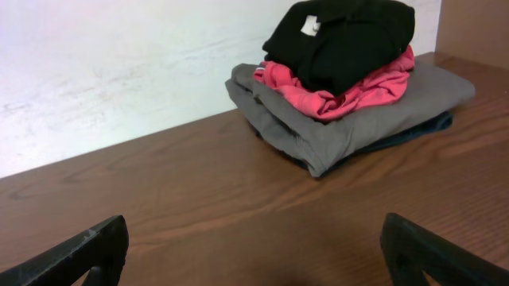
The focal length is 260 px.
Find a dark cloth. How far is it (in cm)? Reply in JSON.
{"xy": [361, 40], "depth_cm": 32.3}
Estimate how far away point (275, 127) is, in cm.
37.4
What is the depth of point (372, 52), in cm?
31.9
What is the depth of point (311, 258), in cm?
26.1
